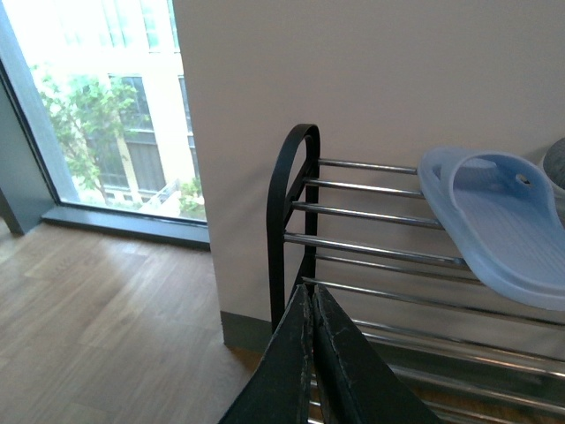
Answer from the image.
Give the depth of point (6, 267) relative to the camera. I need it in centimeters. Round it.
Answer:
About 110 centimetres
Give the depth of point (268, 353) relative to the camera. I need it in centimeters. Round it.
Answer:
About 7 centimetres
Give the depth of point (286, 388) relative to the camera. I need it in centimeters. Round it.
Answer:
About 6 centimetres
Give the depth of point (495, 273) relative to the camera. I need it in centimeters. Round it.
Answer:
About 25 centimetres
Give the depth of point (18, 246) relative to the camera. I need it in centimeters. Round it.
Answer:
About 118 centimetres
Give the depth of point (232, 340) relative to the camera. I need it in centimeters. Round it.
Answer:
About 80 centimetres
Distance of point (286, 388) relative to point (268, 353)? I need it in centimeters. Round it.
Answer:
About 1 centimetre
